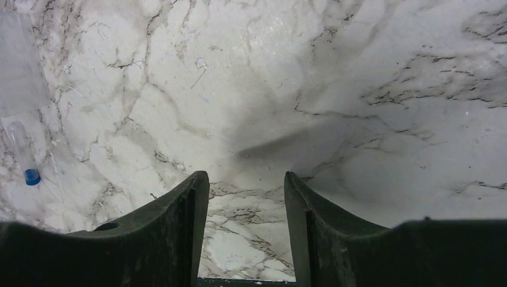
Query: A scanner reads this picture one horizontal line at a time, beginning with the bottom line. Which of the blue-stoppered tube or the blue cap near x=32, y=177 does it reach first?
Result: the blue cap
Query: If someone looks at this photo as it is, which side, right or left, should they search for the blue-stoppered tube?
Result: left
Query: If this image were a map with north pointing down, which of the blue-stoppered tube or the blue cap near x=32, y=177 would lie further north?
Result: the blue cap
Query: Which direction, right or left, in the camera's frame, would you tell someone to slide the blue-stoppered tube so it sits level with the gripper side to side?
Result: right
